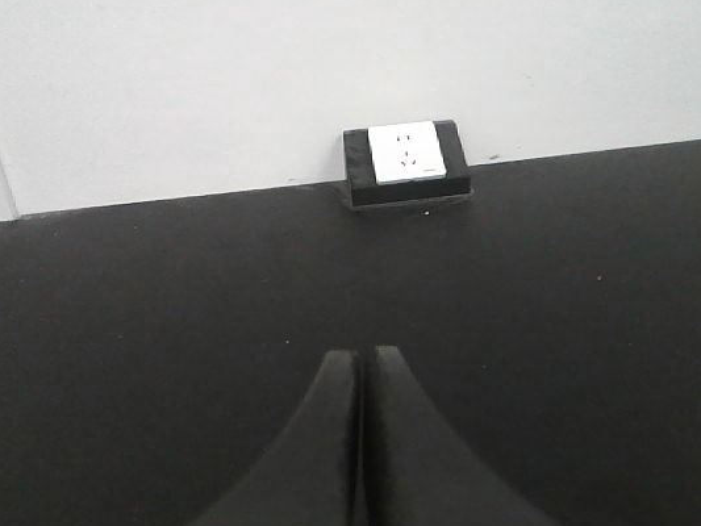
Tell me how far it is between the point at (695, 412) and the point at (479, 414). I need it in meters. 0.143 meters
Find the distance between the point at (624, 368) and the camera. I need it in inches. 19.1 inches
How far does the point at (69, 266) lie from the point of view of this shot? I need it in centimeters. 70.2 centimeters
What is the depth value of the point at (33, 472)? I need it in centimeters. 44.7 centimeters
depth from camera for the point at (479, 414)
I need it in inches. 18.0 inches
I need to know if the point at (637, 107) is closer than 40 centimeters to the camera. nope
